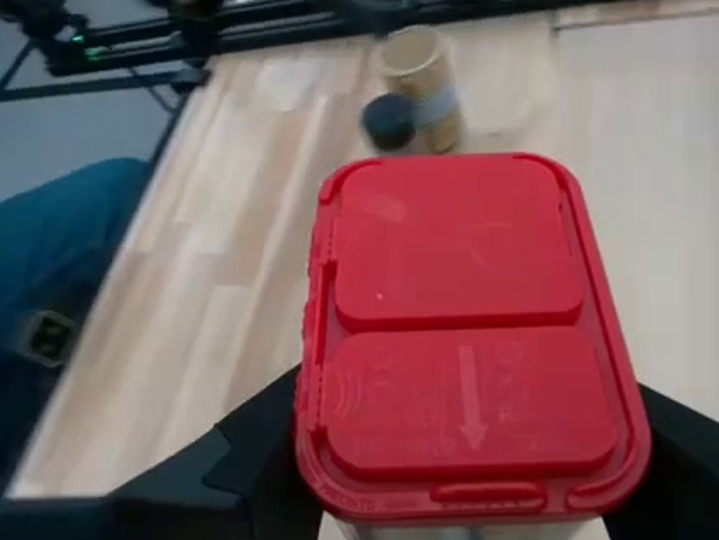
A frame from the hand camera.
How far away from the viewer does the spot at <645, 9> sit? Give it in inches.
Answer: 22 in
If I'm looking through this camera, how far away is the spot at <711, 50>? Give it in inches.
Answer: 13 in
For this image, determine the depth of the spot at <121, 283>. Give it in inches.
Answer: 24 in
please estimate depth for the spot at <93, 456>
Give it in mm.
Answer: 505 mm
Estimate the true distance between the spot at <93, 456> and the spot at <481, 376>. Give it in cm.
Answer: 52 cm
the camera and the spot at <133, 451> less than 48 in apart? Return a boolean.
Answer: True
